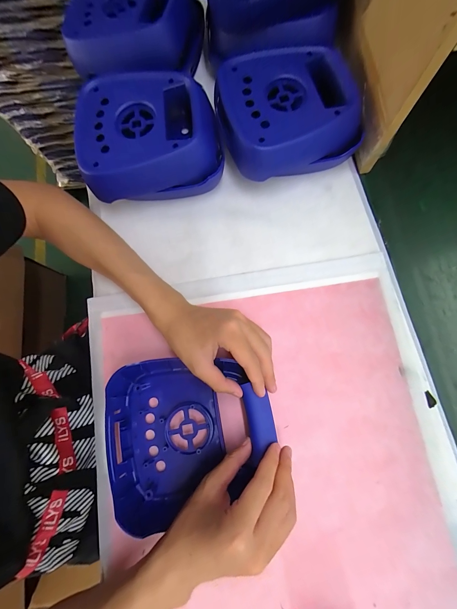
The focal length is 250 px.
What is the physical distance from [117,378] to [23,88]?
1005mm

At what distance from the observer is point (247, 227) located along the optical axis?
345mm

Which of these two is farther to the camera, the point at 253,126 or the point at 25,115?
the point at 25,115

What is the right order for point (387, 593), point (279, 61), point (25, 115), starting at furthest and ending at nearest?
1. point (25, 115)
2. point (279, 61)
3. point (387, 593)

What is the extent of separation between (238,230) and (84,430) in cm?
38.5

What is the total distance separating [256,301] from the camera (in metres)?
0.329

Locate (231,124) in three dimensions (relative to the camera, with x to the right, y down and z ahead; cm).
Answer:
(0.5, -23.4, 32.5)

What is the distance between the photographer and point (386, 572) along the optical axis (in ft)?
0.899

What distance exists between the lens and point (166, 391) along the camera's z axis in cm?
31.1

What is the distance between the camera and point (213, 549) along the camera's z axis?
0.197m

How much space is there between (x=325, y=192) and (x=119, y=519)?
1.537 ft

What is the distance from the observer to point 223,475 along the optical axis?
9.67 inches

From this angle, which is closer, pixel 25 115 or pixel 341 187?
pixel 341 187

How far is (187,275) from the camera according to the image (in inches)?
13.35

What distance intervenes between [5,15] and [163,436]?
1.010 m

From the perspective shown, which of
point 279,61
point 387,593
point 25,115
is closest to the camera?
point 387,593

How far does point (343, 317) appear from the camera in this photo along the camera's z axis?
1.065 ft

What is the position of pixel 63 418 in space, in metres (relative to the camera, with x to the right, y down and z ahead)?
(-0.251, 0.174, 0.383)

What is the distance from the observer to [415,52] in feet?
0.799

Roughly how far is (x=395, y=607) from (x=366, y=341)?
282mm

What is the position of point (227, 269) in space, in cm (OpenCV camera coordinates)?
(-0.1, -4.7, 33.9)

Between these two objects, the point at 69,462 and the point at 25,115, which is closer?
the point at 69,462

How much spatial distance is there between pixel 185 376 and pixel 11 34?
3.160ft
